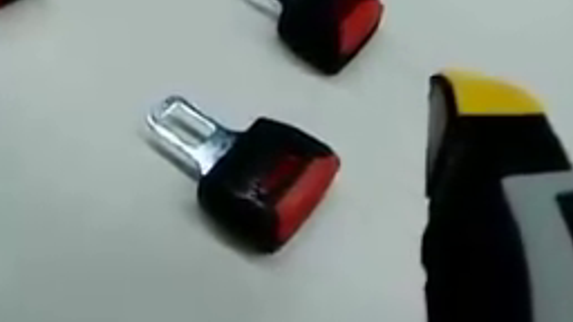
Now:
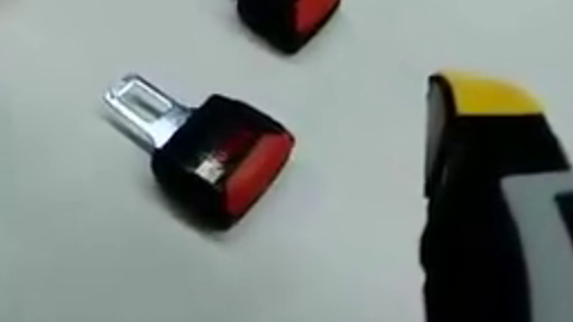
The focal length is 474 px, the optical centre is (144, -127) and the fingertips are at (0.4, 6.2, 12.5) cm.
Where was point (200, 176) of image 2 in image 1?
[251, 202]
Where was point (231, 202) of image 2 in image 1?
[281, 227]
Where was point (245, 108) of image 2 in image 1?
[293, 132]
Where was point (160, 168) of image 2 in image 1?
[206, 194]
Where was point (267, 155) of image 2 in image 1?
[316, 179]
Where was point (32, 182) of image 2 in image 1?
[69, 206]
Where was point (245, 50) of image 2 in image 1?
[285, 71]
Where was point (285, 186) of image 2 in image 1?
[330, 209]
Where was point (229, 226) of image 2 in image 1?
[275, 250]
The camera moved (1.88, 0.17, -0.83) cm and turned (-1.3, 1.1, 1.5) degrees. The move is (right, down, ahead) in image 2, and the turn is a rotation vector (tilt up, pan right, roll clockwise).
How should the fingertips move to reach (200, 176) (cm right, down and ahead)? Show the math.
In image 1: (251, 202)
Lens distortion: too large to triangulate
Depth by eye ≈ 15.6 cm
Right of the camera ≈ 2.2 cm
Down from the camera ≈ 11.8 cm
Offset = (right, down, depth) - fingertips = (2.2, 11.8, 15.6) - (0.4, 6.2, 12.5) = (1.8, 5.6, 3.1) cm
Between the fingers? no
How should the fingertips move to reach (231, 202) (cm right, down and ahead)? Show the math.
In image 1: (281, 227)
Lens distortion: too large to triangulate
Depth by eye ≈ 15.0 cm
Right of the camera ≈ 3.4 cm
Down from the camera ≈ 12.9 cm
Offset = (right, down, depth) - fingertips = (3.4, 12.9, 15.0) - (0.4, 6.2, 12.5) = (3.0, 6.7, 2.5) cm
Between the fingers? no
